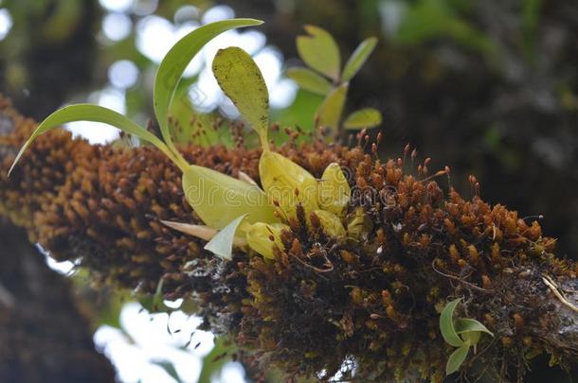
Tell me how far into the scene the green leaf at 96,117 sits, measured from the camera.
Close to 34.3 cm.
